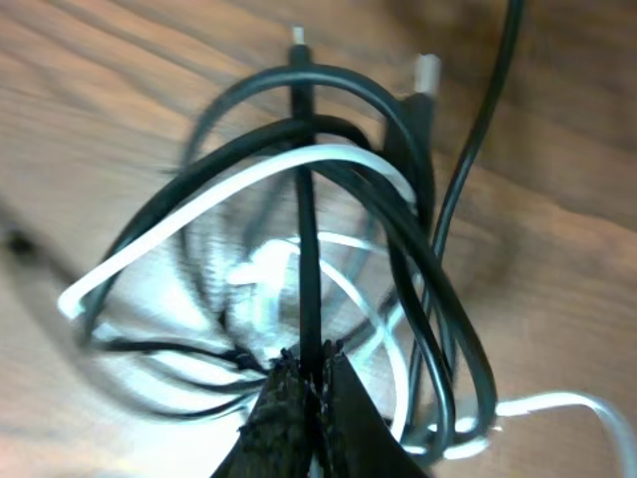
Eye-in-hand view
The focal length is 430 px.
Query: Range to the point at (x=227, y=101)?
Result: 16.6 centimetres
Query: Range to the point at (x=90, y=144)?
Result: 18.6 centimetres
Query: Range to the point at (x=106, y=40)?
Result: 17.3 centimetres
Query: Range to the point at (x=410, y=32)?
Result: 15.6 centimetres
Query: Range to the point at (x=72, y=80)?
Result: 18.0 centimetres
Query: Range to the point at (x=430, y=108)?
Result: 16.2 centimetres
